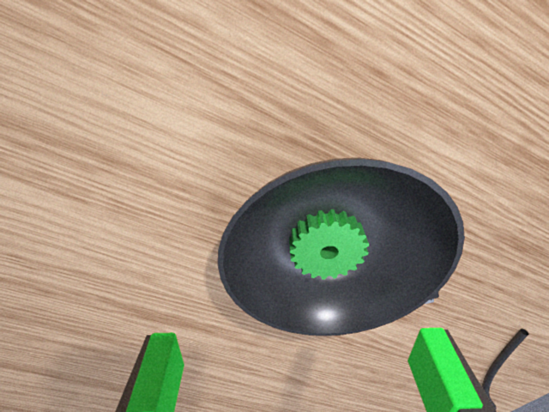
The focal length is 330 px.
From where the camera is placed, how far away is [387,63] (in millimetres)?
149

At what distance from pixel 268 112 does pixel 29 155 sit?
0.419ft

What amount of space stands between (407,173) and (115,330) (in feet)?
0.823

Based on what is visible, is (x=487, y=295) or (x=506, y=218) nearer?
(x=506, y=218)

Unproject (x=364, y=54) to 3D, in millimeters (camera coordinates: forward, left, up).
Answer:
(147, -40, 68)

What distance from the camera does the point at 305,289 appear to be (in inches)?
8.78

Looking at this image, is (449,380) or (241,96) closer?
(449,380)

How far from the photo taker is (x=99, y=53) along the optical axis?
0.474 feet

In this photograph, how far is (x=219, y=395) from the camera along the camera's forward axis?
1.095ft

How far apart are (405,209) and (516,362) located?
0.245 m

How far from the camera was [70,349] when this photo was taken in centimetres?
28.0

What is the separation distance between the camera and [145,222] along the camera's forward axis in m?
0.201

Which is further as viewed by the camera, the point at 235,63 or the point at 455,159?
the point at 455,159

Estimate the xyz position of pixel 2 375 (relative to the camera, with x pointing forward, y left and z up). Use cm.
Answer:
(30.2, 25.1, -15.6)

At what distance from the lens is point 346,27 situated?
141 millimetres

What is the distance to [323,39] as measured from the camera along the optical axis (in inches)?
5.63

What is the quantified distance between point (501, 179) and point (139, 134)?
7.91 inches

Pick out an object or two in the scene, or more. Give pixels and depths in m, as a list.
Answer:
- bowl [392, 268]: 0.211 m
- gear [326, 235]: 0.189 m
